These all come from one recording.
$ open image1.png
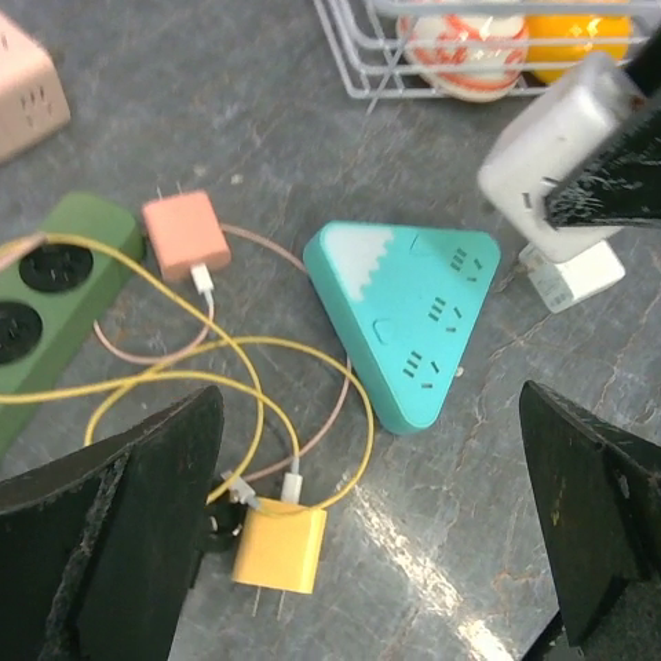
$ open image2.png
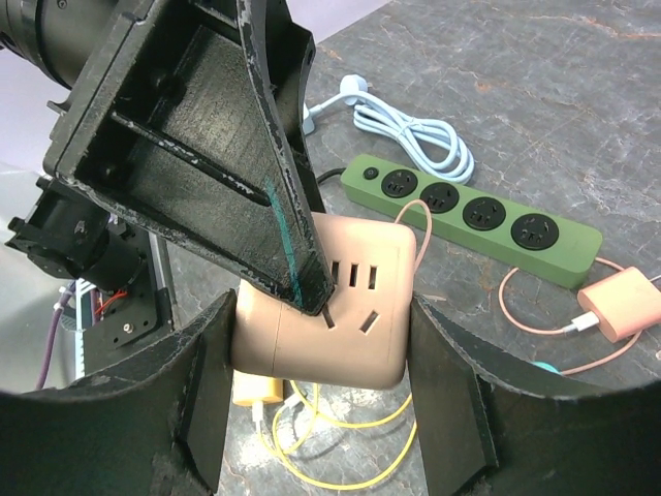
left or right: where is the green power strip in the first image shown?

Left

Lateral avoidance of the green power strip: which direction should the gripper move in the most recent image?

Left

